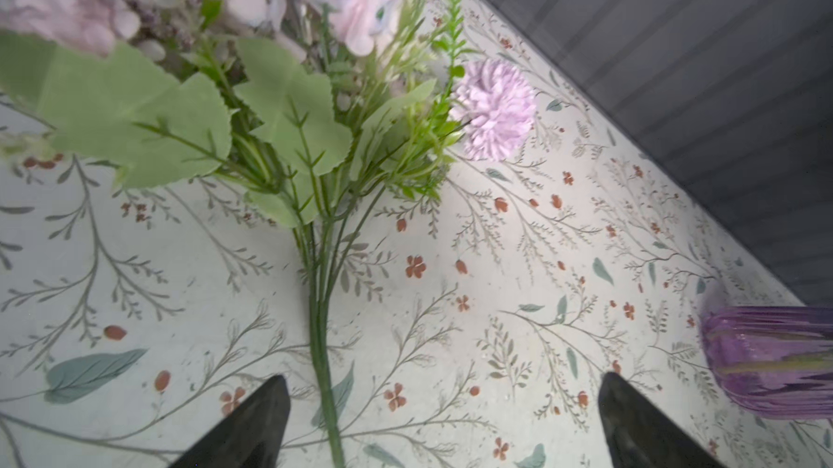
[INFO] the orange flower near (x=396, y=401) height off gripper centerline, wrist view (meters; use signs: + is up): -0.10
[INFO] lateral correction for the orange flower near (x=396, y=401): left
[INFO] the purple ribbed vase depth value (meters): 0.30
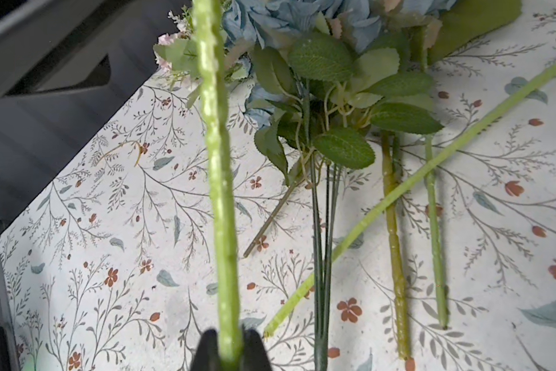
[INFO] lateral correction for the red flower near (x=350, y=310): right
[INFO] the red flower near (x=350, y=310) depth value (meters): 0.28
